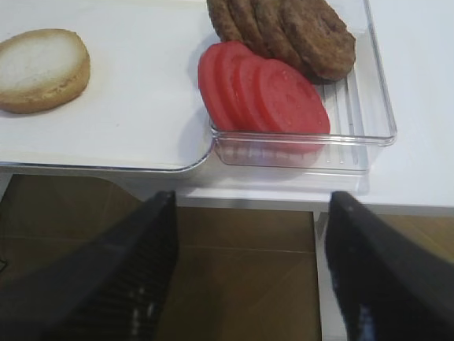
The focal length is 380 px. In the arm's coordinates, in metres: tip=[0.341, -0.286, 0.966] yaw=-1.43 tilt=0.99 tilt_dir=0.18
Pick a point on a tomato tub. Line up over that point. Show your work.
Tomato tub: at (370, 81)
Spot straight below the gripper: (263, 315)
Error right in the image: about 0.103 m
Error up in the image: about 0.207 m
Image right, in the arm's axes = (cos(yaw), sin(yaw)) = (cos(-1.43), sin(-1.43)) = (0.140, -0.990)
Image up, in the arm's axes = (-sin(yaw), cos(yaw)) = (0.990, 0.140)
Move = error right * image right + error up * image up = 0.103 * (0.140, -0.990) + 0.207 * (0.990, 0.140) = (0.219, -0.073) m
Target = tip + move = (0.341, -0.286) + (0.219, -0.073) = (0.560, -0.359) m
Distance to move = sqrt(0.219^2 + (-0.073)^2) = 0.231 m
Already lined up (within 0.02 m)? 0.231 >= 0.02, so no
